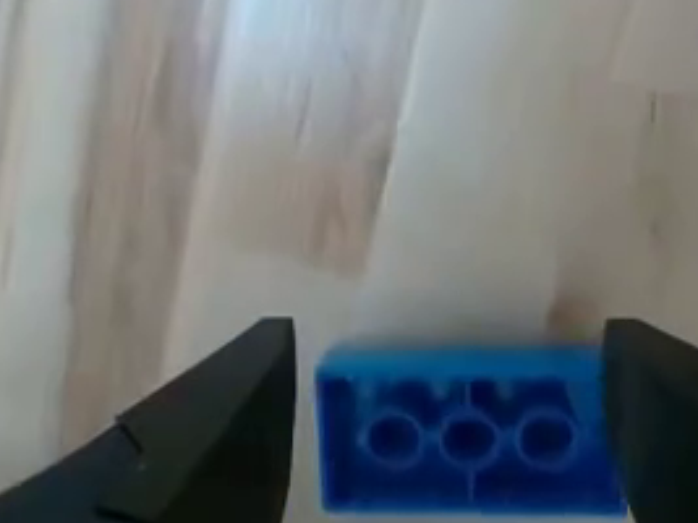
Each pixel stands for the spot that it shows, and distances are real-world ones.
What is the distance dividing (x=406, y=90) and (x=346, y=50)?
16mm

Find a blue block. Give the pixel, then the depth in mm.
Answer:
(464, 438), 185 mm

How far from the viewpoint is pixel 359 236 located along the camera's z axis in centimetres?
19.4

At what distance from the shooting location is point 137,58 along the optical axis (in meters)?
0.193

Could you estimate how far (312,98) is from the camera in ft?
0.619

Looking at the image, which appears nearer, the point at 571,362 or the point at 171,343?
the point at 571,362

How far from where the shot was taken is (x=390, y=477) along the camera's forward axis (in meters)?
0.188

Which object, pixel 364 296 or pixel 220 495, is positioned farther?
pixel 364 296

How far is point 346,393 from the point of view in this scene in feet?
0.615

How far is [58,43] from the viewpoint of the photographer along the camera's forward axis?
0.194m

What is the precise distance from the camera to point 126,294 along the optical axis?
0.672ft

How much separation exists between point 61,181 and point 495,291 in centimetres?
10.5

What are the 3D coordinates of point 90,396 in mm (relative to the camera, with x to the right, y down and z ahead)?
(-64, 33, 211)

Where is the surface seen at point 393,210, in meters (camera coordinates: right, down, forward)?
(0.010, -0.012, 0.191)

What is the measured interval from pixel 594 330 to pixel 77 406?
0.126 metres

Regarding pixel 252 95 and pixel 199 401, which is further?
pixel 252 95

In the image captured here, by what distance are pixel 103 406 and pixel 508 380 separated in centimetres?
10.0

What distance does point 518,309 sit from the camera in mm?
192
